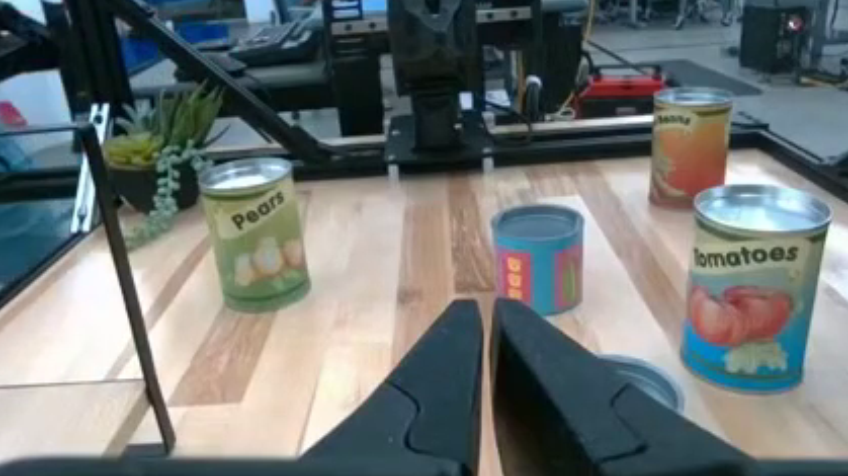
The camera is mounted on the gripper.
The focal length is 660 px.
Give an estimate of the overall length of the can seen at (761, 221). Report lengths in centimetres. Just the number.
Answer:
11
How far does the can seen at (761, 221) lie from the point of view of this shot in centimetres? Just the number.
Answer:
34
